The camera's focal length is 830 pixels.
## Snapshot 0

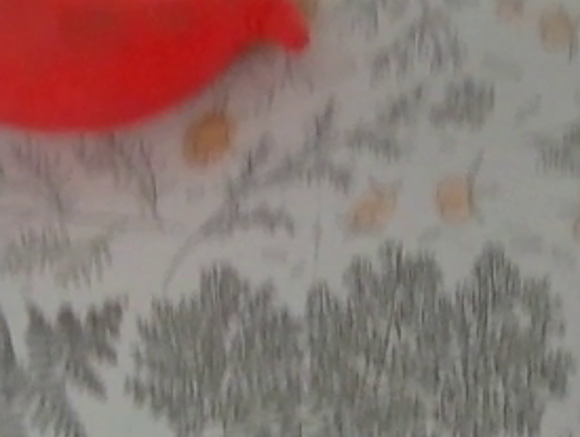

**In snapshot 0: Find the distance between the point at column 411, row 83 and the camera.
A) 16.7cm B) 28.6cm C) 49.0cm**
B) 28.6cm

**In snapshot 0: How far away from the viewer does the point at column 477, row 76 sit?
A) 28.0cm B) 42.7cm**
A) 28.0cm

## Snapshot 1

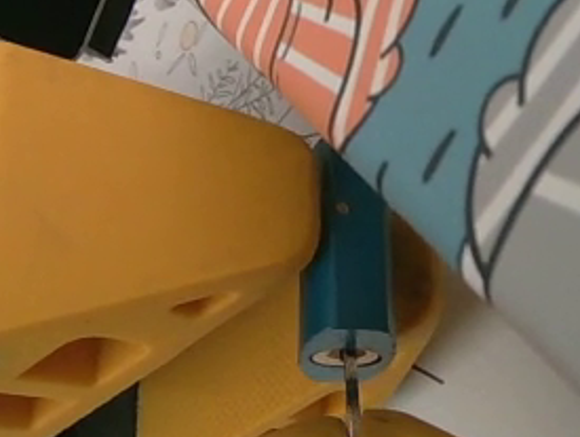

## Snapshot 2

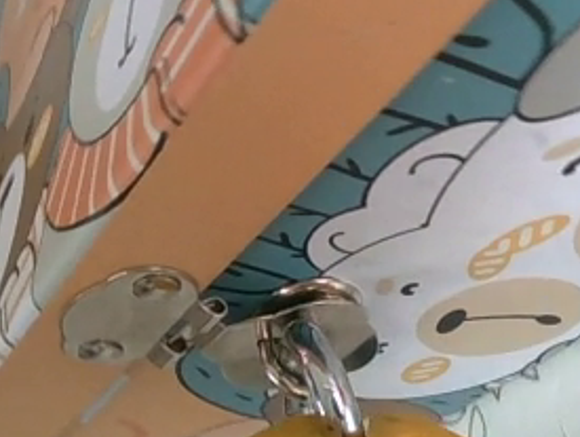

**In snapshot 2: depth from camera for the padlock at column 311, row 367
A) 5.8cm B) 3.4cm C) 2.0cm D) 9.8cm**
D) 9.8cm

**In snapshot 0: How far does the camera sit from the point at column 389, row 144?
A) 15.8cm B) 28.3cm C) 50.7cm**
B) 28.3cm

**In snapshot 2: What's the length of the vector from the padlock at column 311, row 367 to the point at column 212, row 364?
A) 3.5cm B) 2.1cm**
B) 2.1cm

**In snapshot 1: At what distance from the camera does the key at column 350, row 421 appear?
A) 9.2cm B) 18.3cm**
A) 9.2cm

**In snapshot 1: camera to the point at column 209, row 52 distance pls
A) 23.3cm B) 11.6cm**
A) 23.3cm

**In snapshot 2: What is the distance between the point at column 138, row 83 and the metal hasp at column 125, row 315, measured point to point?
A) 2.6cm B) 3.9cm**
A) 2.6cm

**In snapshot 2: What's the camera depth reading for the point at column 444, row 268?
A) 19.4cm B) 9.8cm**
B) 9.8cm

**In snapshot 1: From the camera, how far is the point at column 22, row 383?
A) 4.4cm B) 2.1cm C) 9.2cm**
C) 9.2cm

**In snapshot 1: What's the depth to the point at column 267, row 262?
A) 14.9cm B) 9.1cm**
B) 9.1cm

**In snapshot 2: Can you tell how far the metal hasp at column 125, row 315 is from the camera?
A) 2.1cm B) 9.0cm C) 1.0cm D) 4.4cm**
B) 9.0cm

